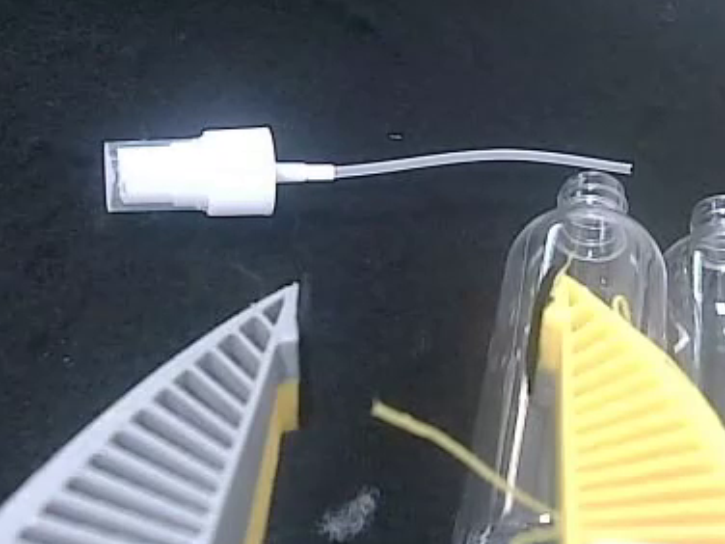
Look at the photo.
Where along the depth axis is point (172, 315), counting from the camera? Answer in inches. around 8.4 inches
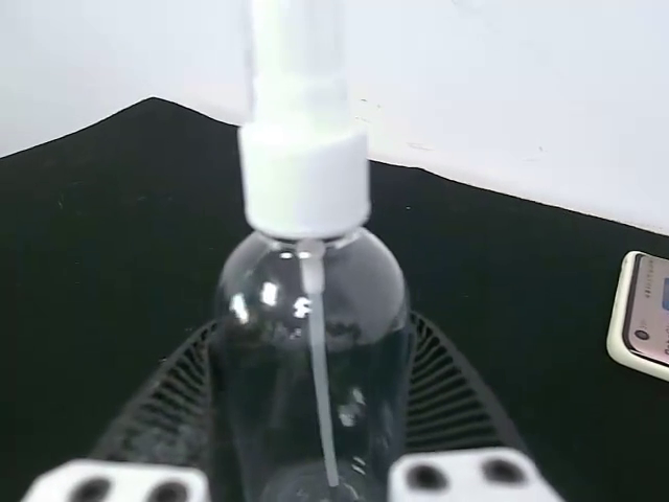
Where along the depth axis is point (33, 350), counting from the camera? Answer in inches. around 7.7 inches
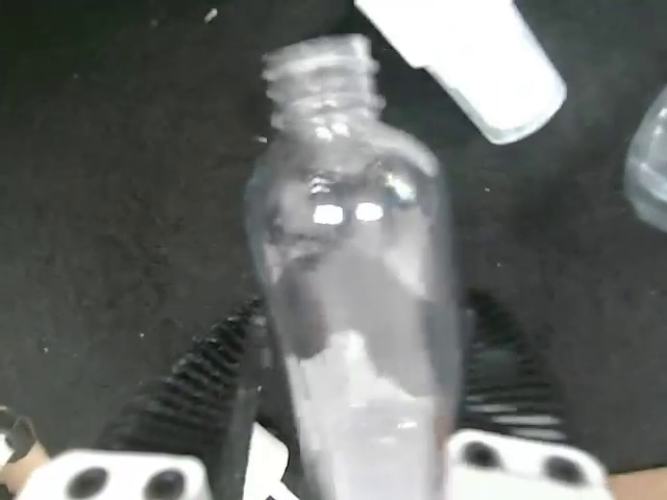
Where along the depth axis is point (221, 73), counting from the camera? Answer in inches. around 4.2 inches
